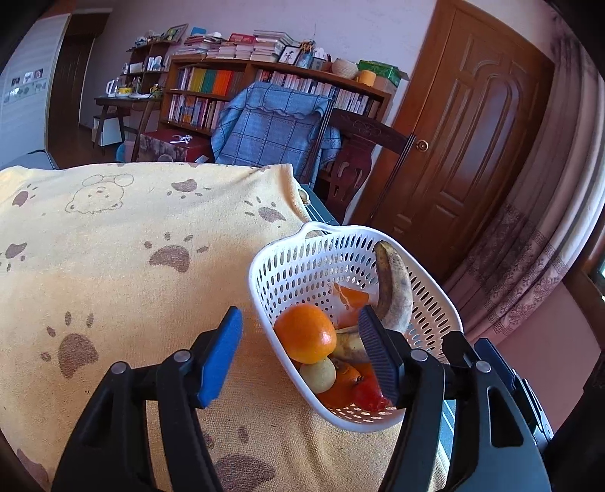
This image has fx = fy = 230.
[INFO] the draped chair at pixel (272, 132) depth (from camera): 1022 mm
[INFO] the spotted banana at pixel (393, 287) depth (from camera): 182 mm
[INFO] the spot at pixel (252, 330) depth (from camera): 201 mm
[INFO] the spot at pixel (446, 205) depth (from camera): 1185 mm
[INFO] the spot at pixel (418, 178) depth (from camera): 1194 mm
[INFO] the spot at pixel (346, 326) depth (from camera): 190 mm
